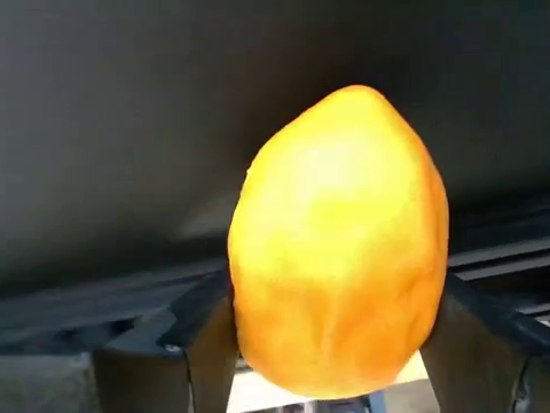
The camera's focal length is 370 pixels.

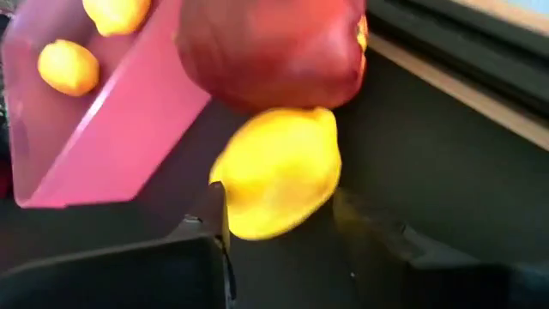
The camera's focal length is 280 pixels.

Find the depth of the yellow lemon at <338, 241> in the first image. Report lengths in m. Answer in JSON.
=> {"answer_m": 0.074}
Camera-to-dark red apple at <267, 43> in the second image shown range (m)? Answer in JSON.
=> {"answer_m": 0.100}
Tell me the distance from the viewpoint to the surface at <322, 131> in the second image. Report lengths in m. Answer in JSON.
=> {"answer_m": 0.109}
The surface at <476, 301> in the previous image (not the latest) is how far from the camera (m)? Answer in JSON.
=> {"answer_m": 0.074}
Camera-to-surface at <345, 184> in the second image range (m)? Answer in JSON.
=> {"answer_m": 0.134}
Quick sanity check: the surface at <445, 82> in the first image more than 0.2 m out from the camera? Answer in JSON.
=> {"answer": false}
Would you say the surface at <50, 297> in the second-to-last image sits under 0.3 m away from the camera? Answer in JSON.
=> {"answer": true}
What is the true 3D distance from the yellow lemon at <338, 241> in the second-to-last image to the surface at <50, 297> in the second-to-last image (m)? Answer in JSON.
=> {"answer_m": 0.119}
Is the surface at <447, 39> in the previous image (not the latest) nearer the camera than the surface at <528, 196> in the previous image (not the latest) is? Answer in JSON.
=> {"answer": true}
